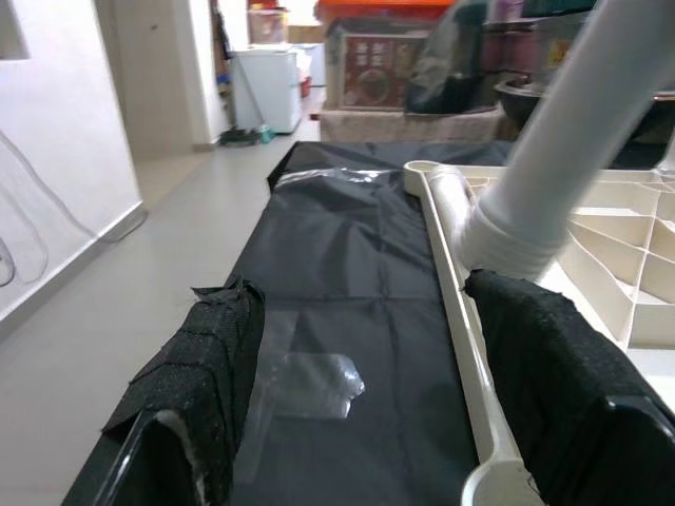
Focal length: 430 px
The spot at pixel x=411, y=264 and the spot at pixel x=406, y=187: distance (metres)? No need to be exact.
0.20 metres
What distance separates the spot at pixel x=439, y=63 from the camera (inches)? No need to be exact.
44 inches
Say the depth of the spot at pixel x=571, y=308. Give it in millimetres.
77 millimetres
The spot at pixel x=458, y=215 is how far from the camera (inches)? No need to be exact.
17 inches
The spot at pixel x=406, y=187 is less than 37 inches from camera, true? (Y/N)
Y
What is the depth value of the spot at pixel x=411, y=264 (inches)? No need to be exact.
16 inches
